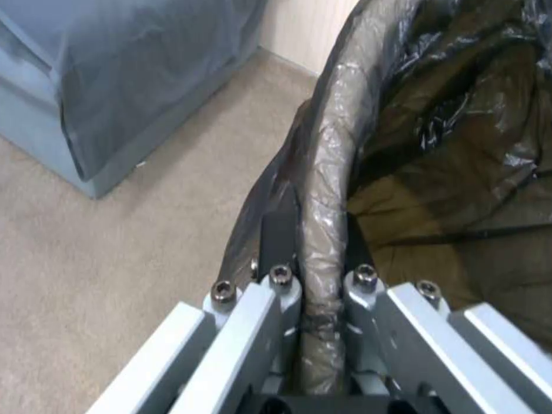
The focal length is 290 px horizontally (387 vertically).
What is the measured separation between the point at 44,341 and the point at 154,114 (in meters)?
0.364

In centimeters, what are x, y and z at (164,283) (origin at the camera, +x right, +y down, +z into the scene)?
(-21.4, 11.1, 54.9)

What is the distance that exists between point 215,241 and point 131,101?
26.3 cm

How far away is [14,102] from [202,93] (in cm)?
40.6

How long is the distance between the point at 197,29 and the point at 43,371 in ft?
1.861

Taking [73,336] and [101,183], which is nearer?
[73,336]

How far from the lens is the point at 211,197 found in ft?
2.244

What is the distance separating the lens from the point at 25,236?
21.60 inches

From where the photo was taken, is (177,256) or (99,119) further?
(177,256)

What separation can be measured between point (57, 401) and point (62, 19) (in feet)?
1.403

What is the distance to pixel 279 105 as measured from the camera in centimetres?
94.2

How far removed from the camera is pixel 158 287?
543 mm

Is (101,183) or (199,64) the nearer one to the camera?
(101,183)

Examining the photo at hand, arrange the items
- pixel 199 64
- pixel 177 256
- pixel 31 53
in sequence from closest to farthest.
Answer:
pixel 31 53 → pixel 177 256 → pixel 199 64

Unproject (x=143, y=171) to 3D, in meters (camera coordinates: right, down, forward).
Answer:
(-0.318, -0.064, 0.687)

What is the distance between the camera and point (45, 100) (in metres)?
0.473

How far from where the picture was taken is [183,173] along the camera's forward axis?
27.82 inches

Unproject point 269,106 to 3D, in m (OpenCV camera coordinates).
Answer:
(-0.021, -0.246, 0.931)

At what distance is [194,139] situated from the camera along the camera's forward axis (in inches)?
30.69

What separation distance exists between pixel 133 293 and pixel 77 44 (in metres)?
0.321

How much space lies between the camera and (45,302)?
49.1 centimetres

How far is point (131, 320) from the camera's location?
501 millimetres

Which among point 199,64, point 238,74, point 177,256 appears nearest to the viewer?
point 177,256
